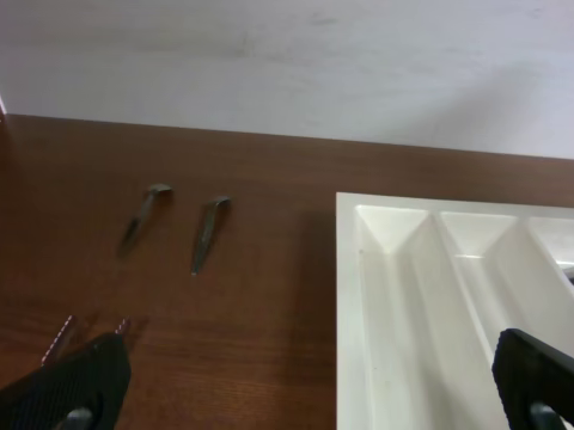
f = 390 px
Question: What distance separates point (460, 161) from the camera?
Answer: 21.9 inches

Question: Quick check: how far is point (17, 171) from point (83, 26)?
Answer: 9.3 inches

Question: Of point (452, 141) and point (17, 171), which has the smaller depth?
Answer: point (17, 171)

Question: Tell me the distance from the viewpoint to point (115, 126).
Answer: 25.2 inches

Question: what is distance of point (431, 163) to the camera
Answer: 21.7 inches

Question: Tell me the distance between the camera and point (367, 62).
Answer: 21.7 inches

Question: If I'm looking through this camera, how far away is point (83, 26)?
Answer: 23.0 inches

Question: Tell me how far it is between point (460, 161) and point (367, 62).
Answer: 7.9 inches

